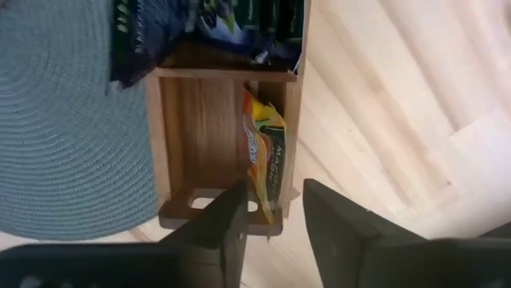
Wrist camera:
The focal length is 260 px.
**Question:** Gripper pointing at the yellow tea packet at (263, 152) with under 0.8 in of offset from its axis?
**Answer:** yes

